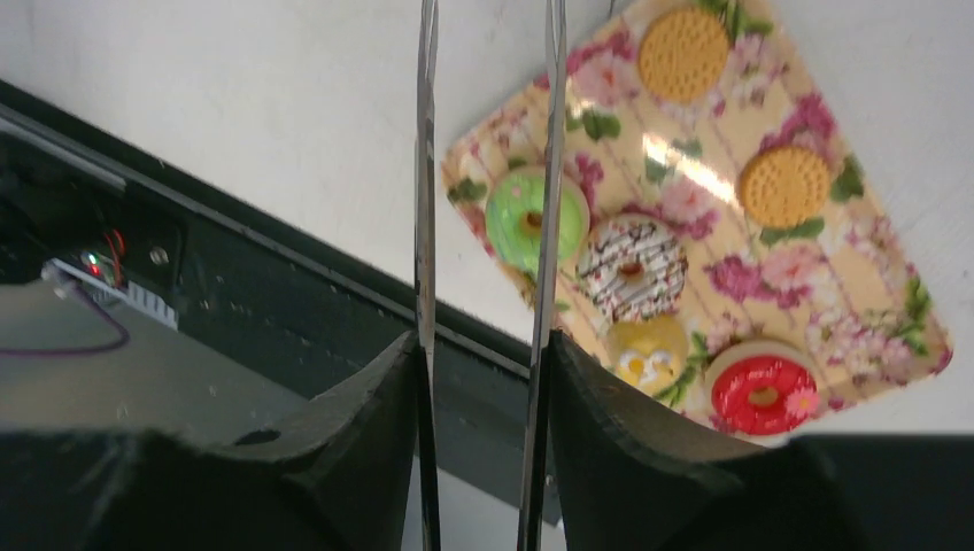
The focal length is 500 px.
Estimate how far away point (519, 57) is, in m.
0.310
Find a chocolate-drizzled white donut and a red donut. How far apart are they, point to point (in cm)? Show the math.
Chocolate-drizzled white donut: pixel (634, 255), depth ≈ 30.7 cm
Red donut: pixel (765, 389), depth ≈ 33.2 cm
Offset across the image ≈ 13.2 cm
Depth offset = 33.2 - 30.7 = 2.5 cm
Distance = sqrt(offset across the image^2 + depth offset^2) = sqrt(13.2^2 + 2.5^2) = 13.4 cm
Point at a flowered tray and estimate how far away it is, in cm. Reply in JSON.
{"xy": [813, 286], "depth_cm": 31.8}
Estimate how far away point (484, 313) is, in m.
0.390
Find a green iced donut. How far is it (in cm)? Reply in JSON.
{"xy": [516, 203], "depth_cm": 31.4}
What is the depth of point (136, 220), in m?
0.429
